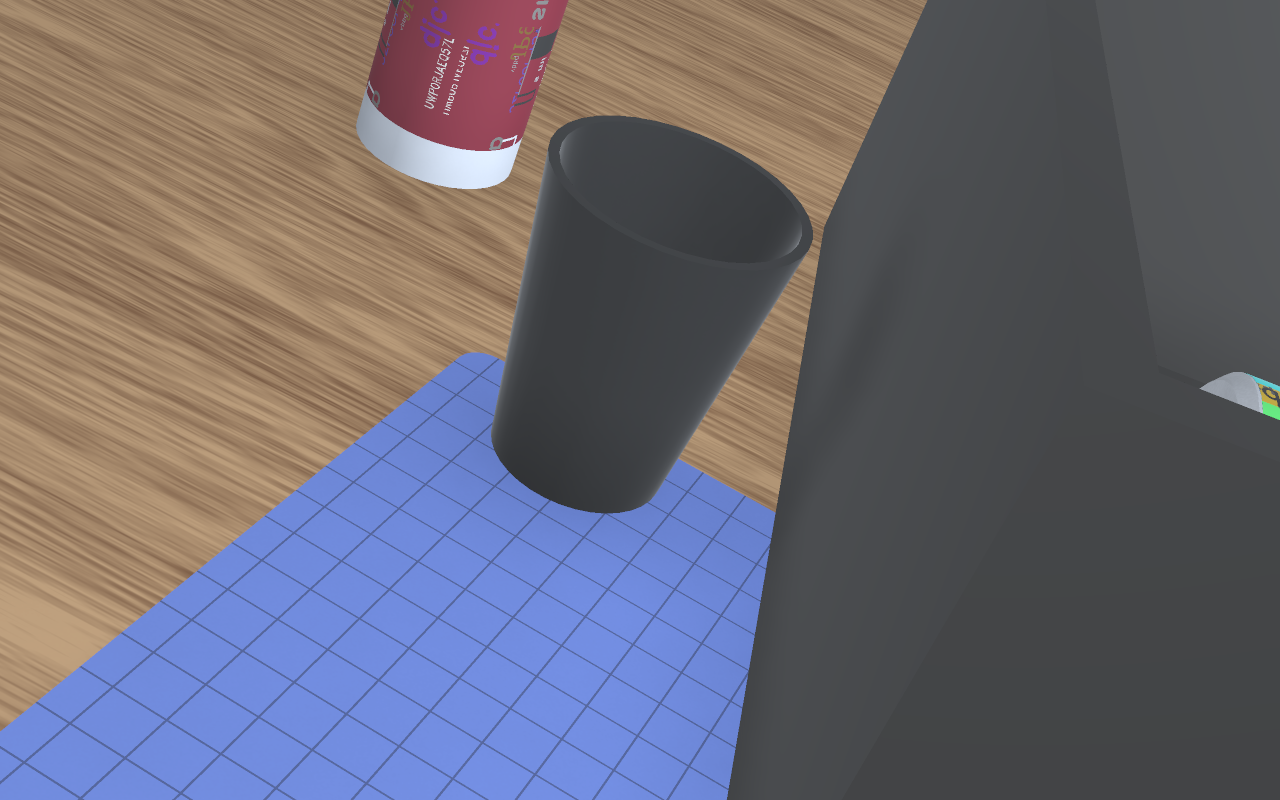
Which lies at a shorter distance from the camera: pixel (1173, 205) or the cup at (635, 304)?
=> the cup at (635, 304)
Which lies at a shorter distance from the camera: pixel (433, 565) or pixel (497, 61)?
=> pixel (433, 565)
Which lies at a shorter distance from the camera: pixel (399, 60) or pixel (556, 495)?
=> pixel (556, 495)
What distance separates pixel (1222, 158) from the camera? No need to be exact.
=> 61 centimeters
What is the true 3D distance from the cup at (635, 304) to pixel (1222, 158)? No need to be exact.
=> 28 centimeters
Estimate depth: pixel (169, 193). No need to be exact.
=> 53 centimeters
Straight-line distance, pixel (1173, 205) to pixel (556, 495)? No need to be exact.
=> 27 centimeters
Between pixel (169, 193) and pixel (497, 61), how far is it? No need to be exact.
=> 11 centimeters
